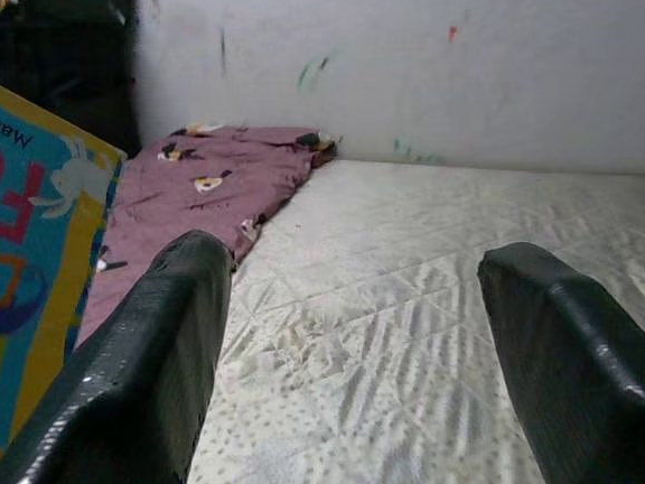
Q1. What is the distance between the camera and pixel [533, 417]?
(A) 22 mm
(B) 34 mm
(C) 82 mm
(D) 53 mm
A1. C

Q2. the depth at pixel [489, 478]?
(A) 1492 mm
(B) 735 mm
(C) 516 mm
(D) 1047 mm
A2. C

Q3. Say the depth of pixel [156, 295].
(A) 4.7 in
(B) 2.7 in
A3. B

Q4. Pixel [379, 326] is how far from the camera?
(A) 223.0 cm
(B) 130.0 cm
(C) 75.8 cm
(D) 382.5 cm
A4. C

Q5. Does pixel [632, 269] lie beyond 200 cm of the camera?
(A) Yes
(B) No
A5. B

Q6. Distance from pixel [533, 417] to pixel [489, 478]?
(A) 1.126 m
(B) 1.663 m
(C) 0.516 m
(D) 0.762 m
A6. C

